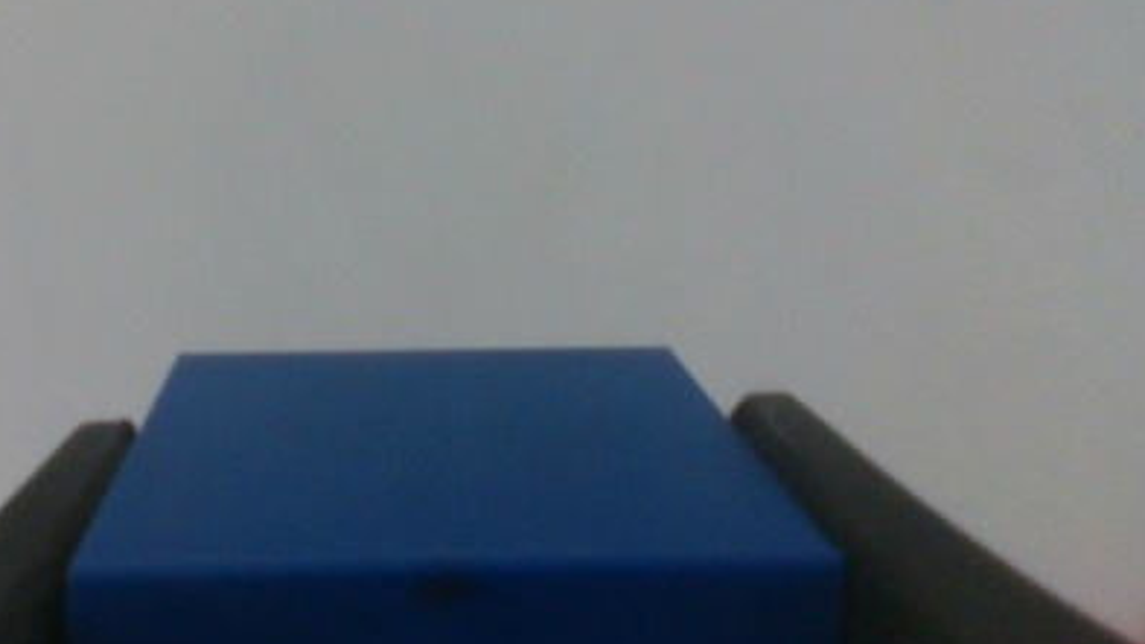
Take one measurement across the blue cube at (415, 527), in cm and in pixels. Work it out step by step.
Actual span ≈ 5.3 cm
Edges: (91, 527), (811, 527)
Span in the image = 811 - 91 = 720 px
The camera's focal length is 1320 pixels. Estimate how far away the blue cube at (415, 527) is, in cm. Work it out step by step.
Distance = focal length · actual span / span in the image = 1320 · 5.3 / 720 = 9.7 cm
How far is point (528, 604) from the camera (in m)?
0.094
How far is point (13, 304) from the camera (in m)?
0.257
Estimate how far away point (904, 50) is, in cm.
26.1
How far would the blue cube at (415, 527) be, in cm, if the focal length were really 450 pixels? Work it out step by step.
Distance = focal length · actual span / span in the image = 450 · 5.3 / 720 = 3.3 cm
